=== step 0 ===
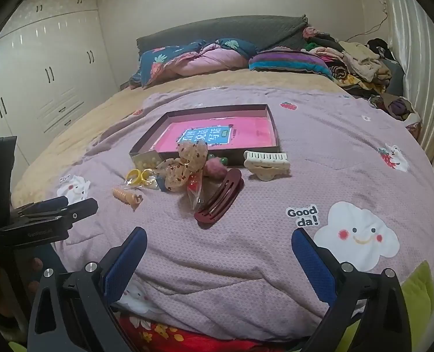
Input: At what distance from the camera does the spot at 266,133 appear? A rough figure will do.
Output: Approx. 40 centimeters.
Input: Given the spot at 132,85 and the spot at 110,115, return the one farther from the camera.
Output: The spot at 132,85.
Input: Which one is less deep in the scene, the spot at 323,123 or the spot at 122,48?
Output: The spot at 323,123.
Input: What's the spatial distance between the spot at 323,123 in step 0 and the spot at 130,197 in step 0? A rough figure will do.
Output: Approx. 49 centimeters.
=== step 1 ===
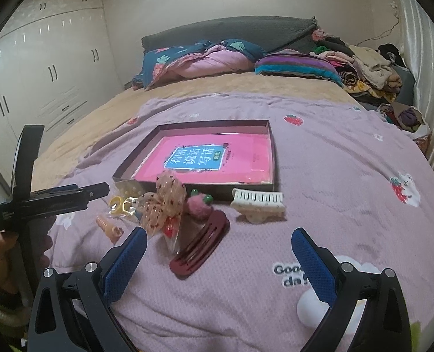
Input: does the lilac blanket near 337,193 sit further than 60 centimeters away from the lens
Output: No.
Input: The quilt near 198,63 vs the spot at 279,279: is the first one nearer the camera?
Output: No.
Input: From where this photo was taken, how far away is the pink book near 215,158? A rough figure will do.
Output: Approx. 37 centimeters.
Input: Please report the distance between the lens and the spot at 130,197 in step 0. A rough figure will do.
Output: Approx. 29 centimeters.
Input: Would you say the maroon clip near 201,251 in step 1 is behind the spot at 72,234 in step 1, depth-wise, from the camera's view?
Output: No.
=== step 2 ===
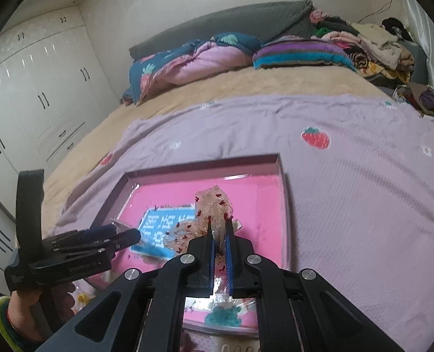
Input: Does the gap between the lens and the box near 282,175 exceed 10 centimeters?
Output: Yes.
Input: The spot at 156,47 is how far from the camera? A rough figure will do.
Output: Approx. 159 centimeters.
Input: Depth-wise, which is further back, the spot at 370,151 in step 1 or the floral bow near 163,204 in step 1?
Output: The spot at 370,151 in step 1.
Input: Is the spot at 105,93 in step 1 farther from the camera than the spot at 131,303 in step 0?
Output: Yes.
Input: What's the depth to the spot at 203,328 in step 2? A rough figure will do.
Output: Approx. 12 centimeters.
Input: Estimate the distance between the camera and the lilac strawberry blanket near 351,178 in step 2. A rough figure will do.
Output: Approx. 21 centimeters.
